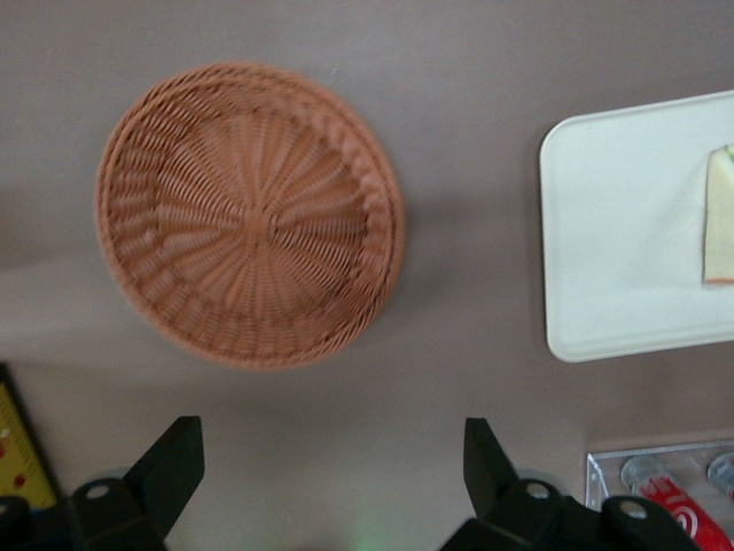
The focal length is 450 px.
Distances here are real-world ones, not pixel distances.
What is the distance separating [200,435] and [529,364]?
1.472 feet

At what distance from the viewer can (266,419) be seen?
55.5cm

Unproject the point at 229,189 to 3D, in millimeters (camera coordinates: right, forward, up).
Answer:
(-142, 449, 93)

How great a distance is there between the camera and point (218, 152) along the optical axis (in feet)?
1.433

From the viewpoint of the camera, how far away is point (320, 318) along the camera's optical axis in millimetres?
481

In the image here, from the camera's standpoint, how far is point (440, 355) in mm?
521

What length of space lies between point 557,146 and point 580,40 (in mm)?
95

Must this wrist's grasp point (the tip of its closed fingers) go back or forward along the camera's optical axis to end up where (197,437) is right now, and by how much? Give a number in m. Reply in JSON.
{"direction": "back", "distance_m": 0.020}

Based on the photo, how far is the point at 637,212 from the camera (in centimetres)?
46.1

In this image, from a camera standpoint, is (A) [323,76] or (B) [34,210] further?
(B) [34,210]

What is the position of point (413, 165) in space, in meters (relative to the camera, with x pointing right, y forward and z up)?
(0.044, 0.450, 0.117)

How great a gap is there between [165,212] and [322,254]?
168 millimetres

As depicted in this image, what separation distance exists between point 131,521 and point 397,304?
16.51 inches

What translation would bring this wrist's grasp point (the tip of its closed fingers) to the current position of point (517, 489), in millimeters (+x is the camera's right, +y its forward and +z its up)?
(47, -58, 3)

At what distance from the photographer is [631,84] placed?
0.422 meters

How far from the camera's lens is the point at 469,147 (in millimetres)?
443

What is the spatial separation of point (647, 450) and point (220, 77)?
64.1 centimetres

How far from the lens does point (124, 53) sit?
0.421 metres

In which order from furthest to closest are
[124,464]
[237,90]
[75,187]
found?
[124,464]
[75,187]
[237,90]

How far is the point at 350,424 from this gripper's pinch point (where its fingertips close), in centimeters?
41.1

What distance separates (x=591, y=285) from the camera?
1.600 feet

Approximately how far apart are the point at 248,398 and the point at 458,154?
1.228 feet

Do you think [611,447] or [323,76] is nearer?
[323,76]

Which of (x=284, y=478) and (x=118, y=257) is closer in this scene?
(x=118, y=257)

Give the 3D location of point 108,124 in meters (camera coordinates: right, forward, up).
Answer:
(-0.262, 0.441, 0.157)

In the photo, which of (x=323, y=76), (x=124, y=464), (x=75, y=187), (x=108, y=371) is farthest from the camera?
(x=124, y=464)

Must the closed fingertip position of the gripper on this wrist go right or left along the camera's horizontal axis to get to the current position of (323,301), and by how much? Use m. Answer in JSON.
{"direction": "left", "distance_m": 0.038}
